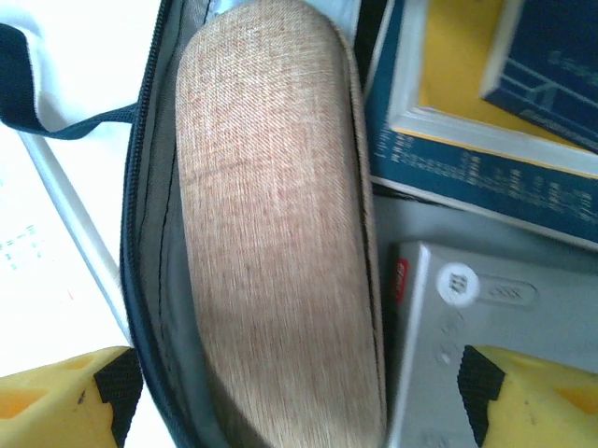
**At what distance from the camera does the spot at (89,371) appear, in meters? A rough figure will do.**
Maybe 0.08 m.

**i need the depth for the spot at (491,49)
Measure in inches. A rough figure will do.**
About 5 in.

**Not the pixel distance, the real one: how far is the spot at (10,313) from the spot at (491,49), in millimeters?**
Around 220 mm, point to point.

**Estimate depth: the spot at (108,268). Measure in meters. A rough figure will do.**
0.17 m, roughly.

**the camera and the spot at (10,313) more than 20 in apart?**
no

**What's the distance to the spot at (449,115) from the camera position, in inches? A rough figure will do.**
It's roughly 5 in from the lens.

